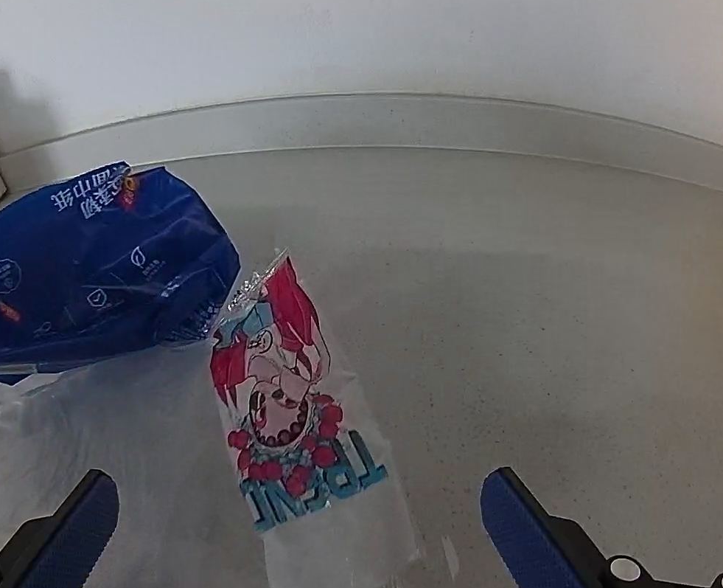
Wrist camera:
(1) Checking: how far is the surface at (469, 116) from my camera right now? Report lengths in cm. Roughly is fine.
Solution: 40 cm, roughly.
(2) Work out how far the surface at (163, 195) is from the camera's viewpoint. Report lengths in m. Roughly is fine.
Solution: The depth is 0.19 m.
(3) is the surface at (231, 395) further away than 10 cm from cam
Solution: yes
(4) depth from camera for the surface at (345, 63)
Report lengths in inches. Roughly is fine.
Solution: Around 15 in.
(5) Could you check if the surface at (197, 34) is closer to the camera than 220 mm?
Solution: no
